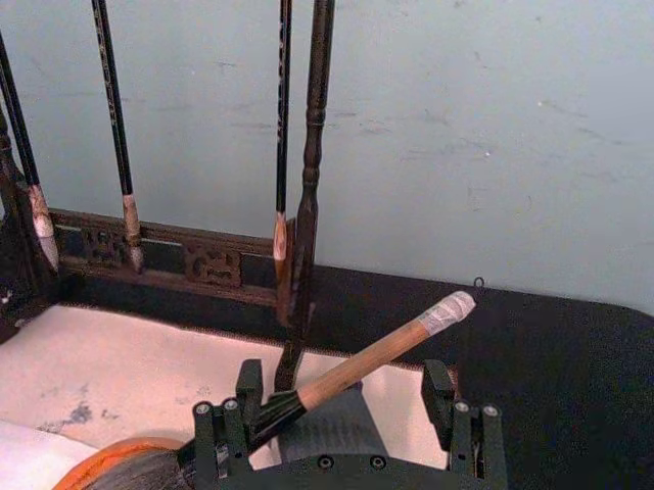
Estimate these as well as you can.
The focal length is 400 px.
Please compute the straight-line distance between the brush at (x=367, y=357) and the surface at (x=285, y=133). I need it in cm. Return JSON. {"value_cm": 14.9}
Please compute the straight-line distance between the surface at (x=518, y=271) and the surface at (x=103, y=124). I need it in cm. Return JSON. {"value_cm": 51.2}
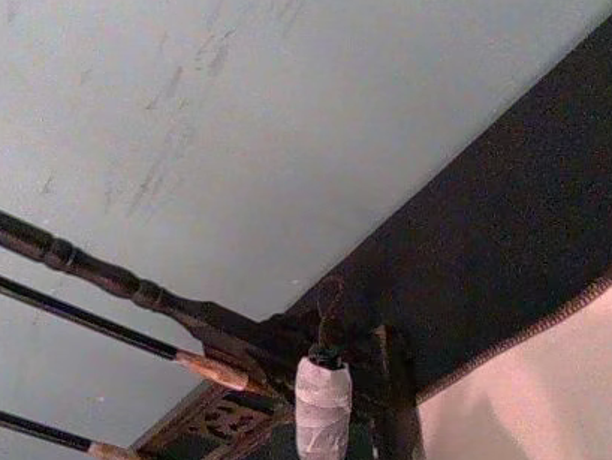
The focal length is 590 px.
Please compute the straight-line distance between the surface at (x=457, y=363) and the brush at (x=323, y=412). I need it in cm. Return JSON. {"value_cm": 19.3}
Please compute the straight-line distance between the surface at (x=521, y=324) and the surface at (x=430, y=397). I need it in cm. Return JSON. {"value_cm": 6.5}
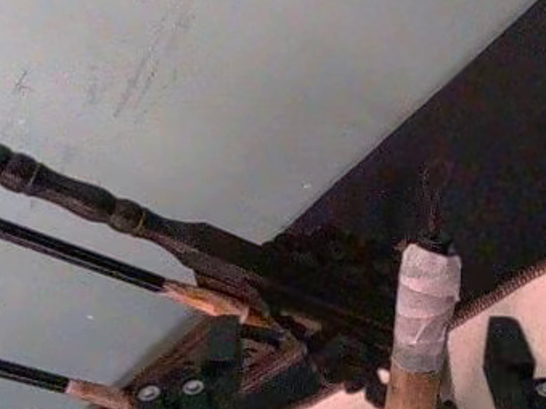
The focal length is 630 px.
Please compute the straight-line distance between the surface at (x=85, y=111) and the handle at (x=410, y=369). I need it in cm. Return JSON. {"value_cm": 32.8}
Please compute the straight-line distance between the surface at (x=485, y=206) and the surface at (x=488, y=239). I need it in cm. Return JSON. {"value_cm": 2.0}
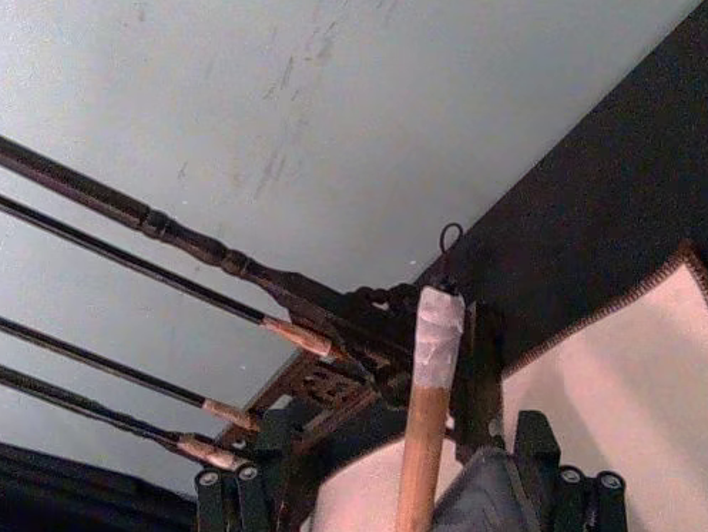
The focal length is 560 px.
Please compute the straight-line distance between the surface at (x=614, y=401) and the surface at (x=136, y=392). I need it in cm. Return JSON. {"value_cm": 70.1}
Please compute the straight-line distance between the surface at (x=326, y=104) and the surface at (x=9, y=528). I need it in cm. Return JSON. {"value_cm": 97.7}
